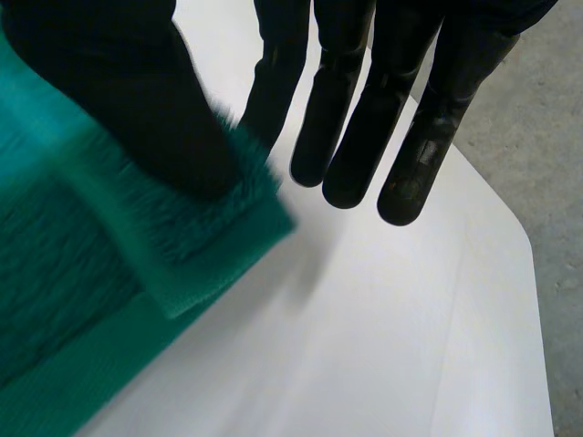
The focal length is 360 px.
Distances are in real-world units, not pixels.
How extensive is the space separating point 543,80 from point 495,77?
0.054m

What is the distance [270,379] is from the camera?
0.168m

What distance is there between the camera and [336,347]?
0.197 metres

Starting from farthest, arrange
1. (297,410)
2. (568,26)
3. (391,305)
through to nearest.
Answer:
1. (568,26)
2. (391,305)
3. (297,410)

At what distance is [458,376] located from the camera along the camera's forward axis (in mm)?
246

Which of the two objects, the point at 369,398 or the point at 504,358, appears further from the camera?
the point at 504,358

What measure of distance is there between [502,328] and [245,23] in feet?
1.150

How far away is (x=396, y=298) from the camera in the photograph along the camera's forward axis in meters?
0.245

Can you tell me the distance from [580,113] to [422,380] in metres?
0.425

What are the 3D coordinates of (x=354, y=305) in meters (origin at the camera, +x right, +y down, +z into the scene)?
(0.038, 0.053, 0.220)

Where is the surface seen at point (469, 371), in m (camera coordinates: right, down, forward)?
(0.127, 0.110, 0.256)

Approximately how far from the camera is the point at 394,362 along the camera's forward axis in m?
0.217

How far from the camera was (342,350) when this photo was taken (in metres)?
0.199

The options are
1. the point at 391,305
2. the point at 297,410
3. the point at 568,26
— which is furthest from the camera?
the point at 568,26

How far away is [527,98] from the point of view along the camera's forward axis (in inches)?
18.23

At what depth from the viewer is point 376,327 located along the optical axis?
22.2 centimetres

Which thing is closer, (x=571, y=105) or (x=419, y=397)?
(x=419, y=397)

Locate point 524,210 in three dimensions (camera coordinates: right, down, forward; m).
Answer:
(0.343, -0.012, 0.528)

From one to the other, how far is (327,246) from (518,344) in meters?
0.222

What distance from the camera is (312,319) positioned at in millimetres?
197

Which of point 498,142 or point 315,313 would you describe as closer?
point 315,313

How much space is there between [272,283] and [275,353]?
0.036 m

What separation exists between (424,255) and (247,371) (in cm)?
18.6
